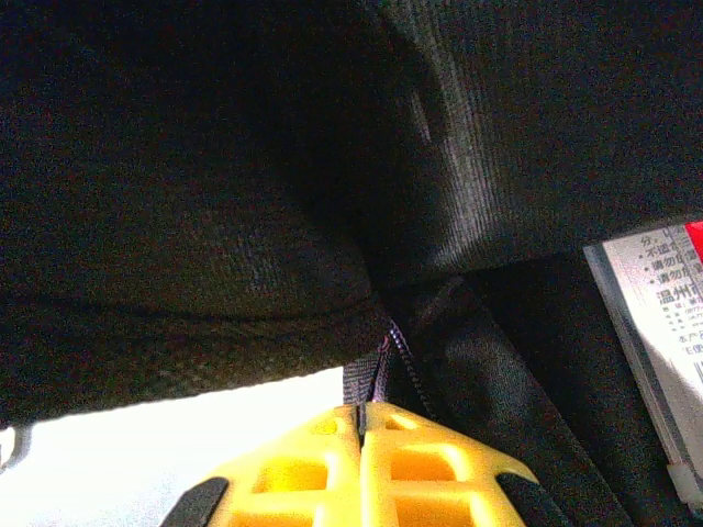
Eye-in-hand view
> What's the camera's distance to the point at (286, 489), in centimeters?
~7.2 centimeters.
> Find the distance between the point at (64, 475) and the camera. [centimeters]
~42.7 centimeters.
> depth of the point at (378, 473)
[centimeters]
~6.3 centimeters.
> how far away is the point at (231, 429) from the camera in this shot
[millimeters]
~293 millimeters.
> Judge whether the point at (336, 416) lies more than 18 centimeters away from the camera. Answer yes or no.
No.
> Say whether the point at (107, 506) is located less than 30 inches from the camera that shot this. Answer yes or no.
Yes.
